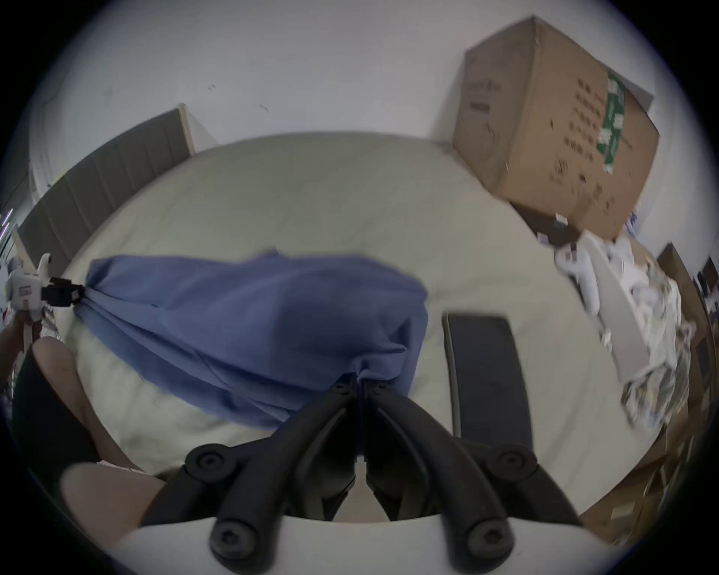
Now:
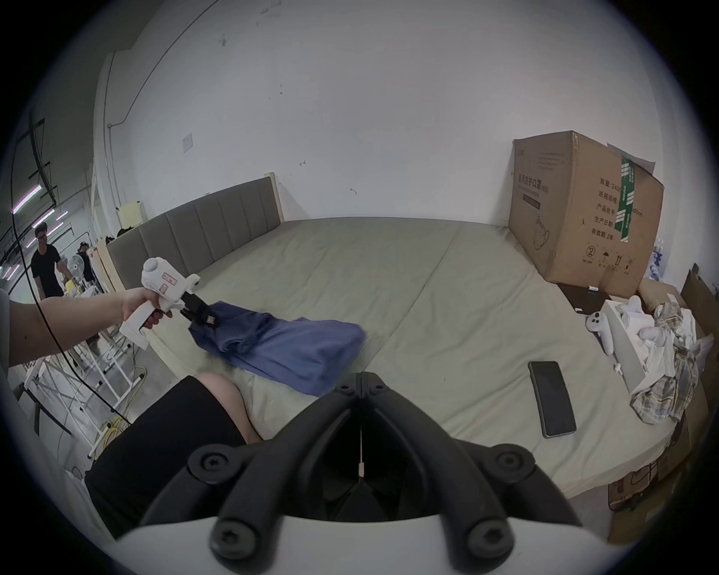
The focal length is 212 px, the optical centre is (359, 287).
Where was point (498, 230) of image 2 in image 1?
[437, 143]
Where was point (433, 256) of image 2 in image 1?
[331, 160]
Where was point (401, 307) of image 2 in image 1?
[244, 221]
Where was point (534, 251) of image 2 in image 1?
[480, 162]
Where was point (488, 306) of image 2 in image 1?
[387, 214]
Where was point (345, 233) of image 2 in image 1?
[242, 152]
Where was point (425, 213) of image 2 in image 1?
[347, 126]
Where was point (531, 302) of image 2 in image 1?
[468, 216]
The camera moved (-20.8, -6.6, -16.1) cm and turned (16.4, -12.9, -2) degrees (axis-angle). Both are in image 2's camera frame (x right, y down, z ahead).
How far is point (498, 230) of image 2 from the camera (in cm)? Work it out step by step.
Match in image 1: (437, 143)
Lens distortion: too large to triangulate
Estimated depth ≈ 93.1 cm
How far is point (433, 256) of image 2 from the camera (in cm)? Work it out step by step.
Match in image 1: (331, 160)
Lens distortion: too large to triangulate
Estimated depth ≈ 72.0 cm
